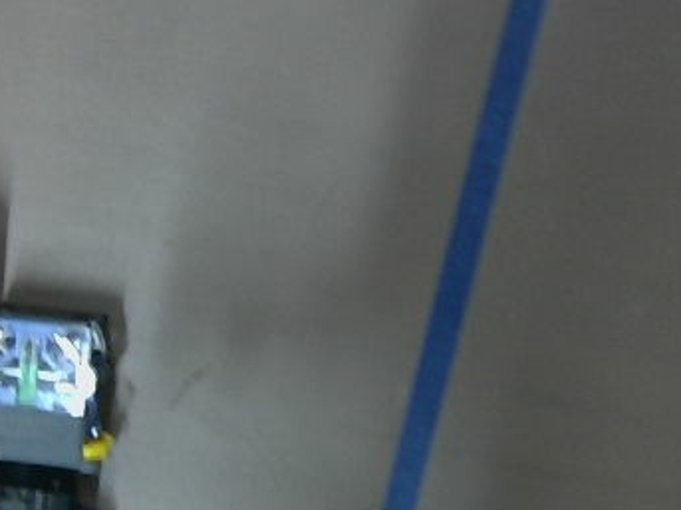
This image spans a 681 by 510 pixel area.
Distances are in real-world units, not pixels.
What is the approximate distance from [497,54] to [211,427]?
13.7 centimetres

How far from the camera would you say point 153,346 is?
27.2cm

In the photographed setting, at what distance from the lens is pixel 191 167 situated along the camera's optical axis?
0.878 ft

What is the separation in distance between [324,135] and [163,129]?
0.153 ft

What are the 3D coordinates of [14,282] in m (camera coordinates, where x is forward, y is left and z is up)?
(0.268, 0.097, -0.008)

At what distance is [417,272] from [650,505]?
100mm

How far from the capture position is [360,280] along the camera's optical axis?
0.897ft

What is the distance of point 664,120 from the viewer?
0.905 ft

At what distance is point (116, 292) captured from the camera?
0.885ft

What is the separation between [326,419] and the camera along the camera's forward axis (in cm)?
27.6

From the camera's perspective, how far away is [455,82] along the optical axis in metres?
0.271

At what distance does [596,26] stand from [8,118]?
170 mm

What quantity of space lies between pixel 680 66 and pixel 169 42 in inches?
5.71

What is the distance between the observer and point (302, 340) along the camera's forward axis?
27.4 centimetres

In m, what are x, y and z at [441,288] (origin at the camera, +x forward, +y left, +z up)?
(0.275, -0.030, -0.010)

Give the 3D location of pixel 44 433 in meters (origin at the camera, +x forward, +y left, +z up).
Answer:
(0.244, 0.081, -0.049)

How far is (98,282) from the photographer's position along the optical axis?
269mm

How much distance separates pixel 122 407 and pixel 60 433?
31 mm
